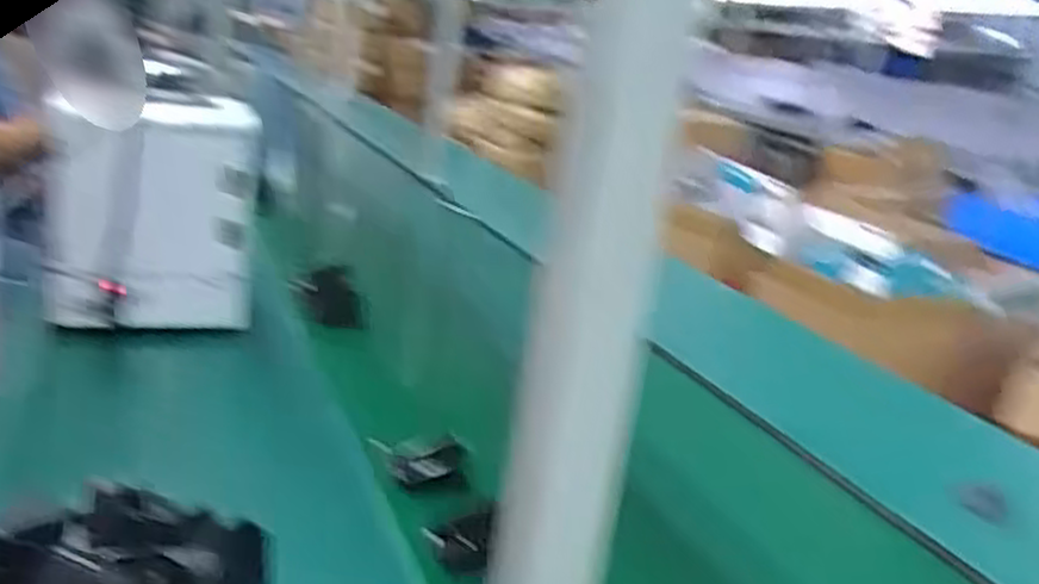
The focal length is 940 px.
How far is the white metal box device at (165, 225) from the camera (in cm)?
97.8
